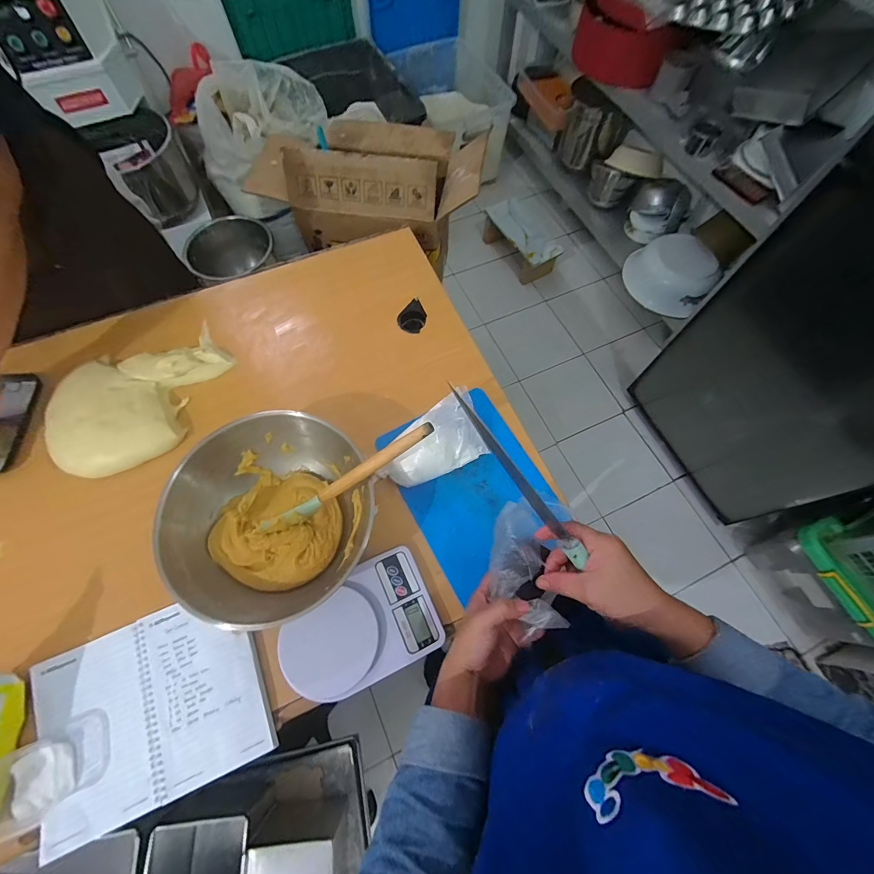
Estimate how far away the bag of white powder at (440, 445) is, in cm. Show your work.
Edge pixels: (383, 476), (470, 421)
Actual span: about 15.5 cm
Span in pixels = sqrt((470 - 383)^2 + (476 - 421)^2) = 103 px
Focal length: about 380 px
Distance from the camera = focal length * actual span / span in pixels = 380 * 15.5 / 103 = 57.2 cm
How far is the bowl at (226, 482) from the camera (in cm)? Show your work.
Edge pixels: (154, 520), (374, 520)
Actual span: about 29.7 cm
Span in pixels = 374 - 154 = 220 px
Distance from the camera = focal length * actual span / span in pixels = 380 * 29.7 / 220 = 51.3 cm
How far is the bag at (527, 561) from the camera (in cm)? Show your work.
Edge pixels: (503, 507), (537, 638)
Actual span: about 14.2 cm
Span in pixels = sqrt((537 - 503)^2 + (638 - 507)^2) = 135 px
Distance from the camera = focal length * actual span / span in pixels = 380 * 14.2 / 135 = 40.0 cm
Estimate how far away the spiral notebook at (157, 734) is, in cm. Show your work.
Edge pixels: (39, 828), (274, 725)
Actual span: about 32.2 cm
Span in pixels = sqrt((274 - 39)^2 + (828 - 725)^2) = 257 px
Distance from the camera = focal length * actual span / span in pixels = 380 * 32.2 / 257 = 47.6 cm
